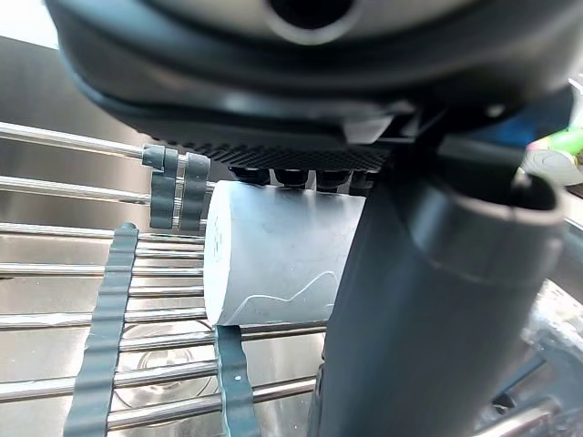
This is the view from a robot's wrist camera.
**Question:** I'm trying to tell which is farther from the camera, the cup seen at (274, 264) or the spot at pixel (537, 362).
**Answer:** the spot at pixel (537, 362)

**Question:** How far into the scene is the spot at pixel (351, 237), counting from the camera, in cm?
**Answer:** 9.5 centimeters

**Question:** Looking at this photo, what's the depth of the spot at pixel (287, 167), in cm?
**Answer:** 7.4 centimeters

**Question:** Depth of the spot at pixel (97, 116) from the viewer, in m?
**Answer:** 0.259 meters

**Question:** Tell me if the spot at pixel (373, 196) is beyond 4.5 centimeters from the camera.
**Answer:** yep

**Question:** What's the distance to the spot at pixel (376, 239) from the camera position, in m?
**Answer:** 0.060 meters

